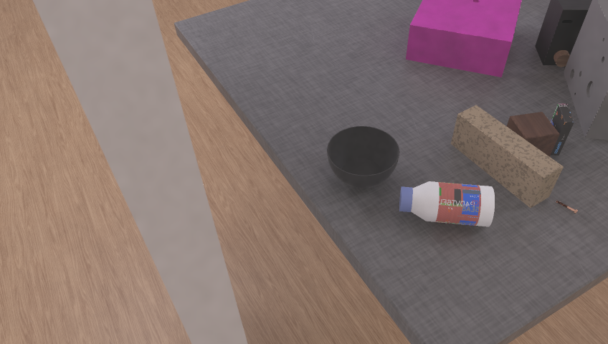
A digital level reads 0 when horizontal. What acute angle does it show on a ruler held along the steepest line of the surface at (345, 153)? About 56 degrees.
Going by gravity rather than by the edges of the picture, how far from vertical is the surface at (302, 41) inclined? About 90 degrees.
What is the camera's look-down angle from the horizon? About 46 degrees.
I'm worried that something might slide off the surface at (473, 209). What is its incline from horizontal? About 53 degrees.
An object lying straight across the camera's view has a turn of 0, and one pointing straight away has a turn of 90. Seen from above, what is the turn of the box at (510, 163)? About 59 degrees.
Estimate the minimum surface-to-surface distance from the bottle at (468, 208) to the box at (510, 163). About 0.043 m.
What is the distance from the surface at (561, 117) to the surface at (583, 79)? About 0.123 m.
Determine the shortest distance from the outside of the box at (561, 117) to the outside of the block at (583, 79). About 0.043 m.
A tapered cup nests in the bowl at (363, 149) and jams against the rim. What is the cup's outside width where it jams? About 0.090 m.
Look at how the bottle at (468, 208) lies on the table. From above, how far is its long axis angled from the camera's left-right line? About 9 degrees.
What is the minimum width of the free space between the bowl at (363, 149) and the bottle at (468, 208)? About 0.023 m.
